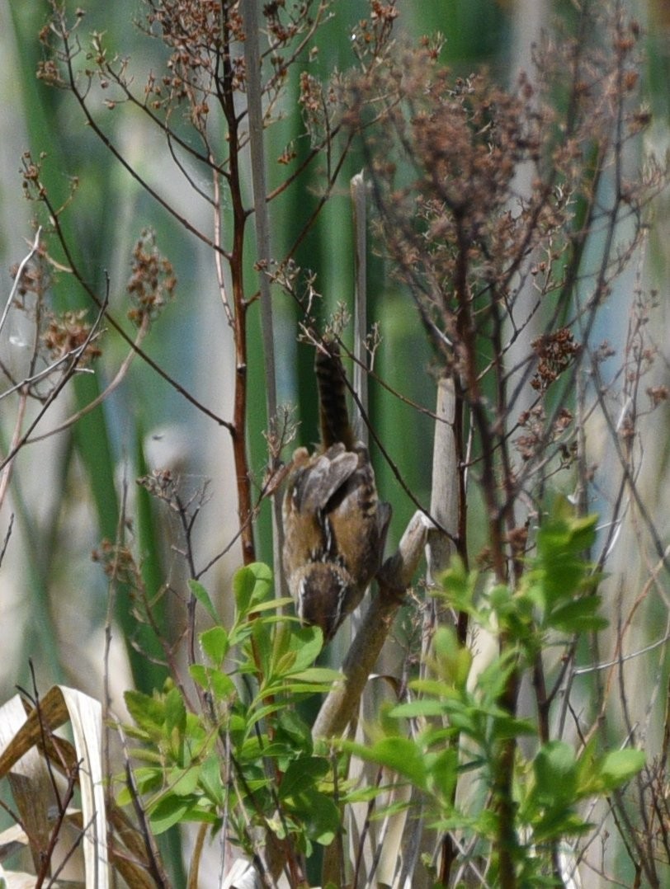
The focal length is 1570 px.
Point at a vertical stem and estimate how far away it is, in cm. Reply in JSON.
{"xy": [238, 303], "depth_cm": 54.3}
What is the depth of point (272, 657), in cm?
46.9
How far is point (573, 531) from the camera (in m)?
0.377
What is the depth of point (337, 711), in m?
0.585
